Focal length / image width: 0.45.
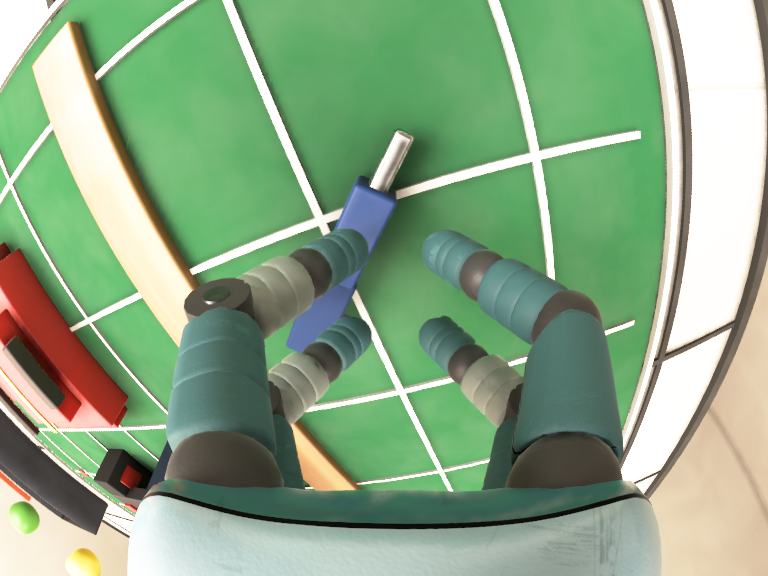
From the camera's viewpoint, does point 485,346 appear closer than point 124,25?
No

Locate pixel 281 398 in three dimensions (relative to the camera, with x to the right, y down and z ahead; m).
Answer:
(-0.031, 0.033, 0.098)

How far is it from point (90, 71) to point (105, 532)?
2396 mm

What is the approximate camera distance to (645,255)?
0.159 meters

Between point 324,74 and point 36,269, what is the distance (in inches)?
10.04

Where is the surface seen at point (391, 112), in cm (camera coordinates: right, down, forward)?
(0.3, -7.1, 12.7)

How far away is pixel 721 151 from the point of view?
12.4 centimetres

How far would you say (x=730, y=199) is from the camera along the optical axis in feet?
0.456

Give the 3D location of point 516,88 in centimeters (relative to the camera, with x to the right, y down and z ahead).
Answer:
(5.4, -8.2, 11.8)

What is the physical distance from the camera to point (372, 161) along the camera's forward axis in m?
0.139

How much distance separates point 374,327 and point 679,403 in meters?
0.333

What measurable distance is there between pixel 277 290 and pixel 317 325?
0.078m

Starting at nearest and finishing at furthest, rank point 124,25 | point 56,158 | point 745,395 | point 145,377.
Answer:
1. point 124,25
2. point 56,158
3. point 145,377
4. point 745,395

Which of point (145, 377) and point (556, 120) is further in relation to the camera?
point (145, 377)

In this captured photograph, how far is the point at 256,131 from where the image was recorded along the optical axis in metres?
0.131

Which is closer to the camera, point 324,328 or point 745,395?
point 324,328

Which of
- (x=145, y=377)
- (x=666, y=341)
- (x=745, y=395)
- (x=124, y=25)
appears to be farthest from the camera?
(x=745, y=395)

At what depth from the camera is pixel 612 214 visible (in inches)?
5.80

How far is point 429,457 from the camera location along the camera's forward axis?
10.30 inches

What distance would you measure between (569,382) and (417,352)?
0.482 feet

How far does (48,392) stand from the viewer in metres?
0.154

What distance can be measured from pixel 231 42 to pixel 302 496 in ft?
0.512

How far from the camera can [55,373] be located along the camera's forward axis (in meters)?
0.176
